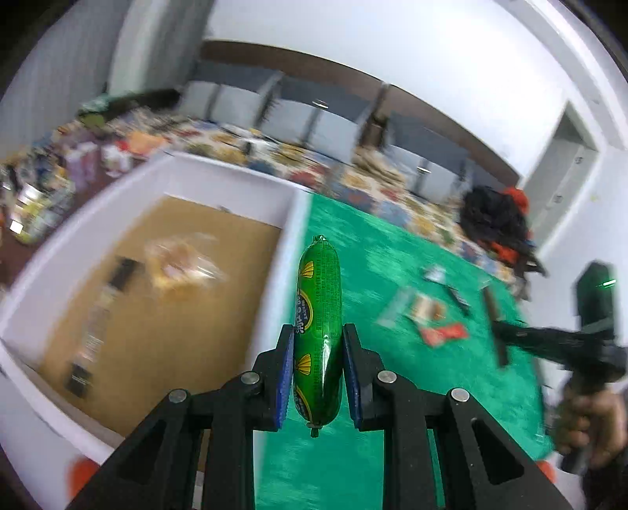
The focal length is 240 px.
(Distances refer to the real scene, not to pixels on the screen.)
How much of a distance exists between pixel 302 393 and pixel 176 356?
22.8 centimetres

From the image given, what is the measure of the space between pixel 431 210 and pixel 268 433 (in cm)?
138.4

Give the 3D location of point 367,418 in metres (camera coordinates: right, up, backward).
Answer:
(0.015, -0.045, -0.062)

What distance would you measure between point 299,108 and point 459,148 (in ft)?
3.373

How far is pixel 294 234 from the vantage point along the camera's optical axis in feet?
1.100

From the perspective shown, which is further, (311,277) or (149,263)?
(149,263)

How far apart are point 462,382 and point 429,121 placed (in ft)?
4.922

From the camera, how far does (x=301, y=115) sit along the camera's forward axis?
1116 millimetres

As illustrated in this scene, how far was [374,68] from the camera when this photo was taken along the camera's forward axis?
3.551 feet

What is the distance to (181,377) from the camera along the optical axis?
0.229 meters

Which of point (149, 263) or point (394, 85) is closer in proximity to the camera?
point (149, 263)

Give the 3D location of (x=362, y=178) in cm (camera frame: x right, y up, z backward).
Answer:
(23.0, 46.4, -116.1)

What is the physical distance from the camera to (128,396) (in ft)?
0.595

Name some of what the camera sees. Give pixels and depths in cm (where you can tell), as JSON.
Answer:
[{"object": "green tabletop", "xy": [382, 346]}, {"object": "white box", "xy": [291, 220], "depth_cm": 35.8}, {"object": "green sausage", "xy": [319, 310], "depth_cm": 10.8}, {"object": "dark bar", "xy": [100, 314]}]

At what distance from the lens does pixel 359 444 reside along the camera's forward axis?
247mm

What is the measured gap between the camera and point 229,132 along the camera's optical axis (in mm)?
1052

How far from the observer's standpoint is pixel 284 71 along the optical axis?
109.4 cm

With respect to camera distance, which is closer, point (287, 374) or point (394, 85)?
point (287, 374)
